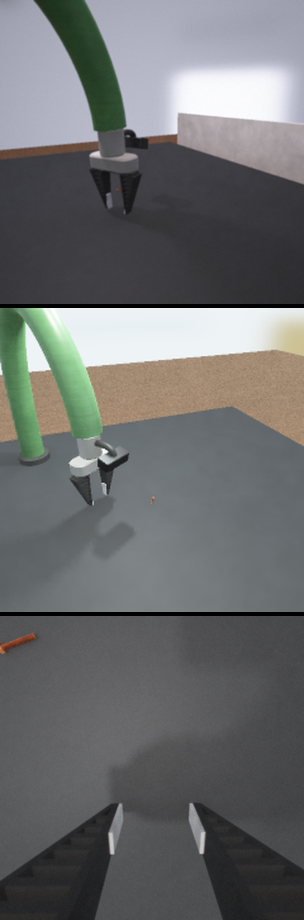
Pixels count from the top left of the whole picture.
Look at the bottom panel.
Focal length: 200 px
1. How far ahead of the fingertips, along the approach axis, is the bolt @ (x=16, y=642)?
About 0.010 m.
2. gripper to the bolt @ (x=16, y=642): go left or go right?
My answer: left.
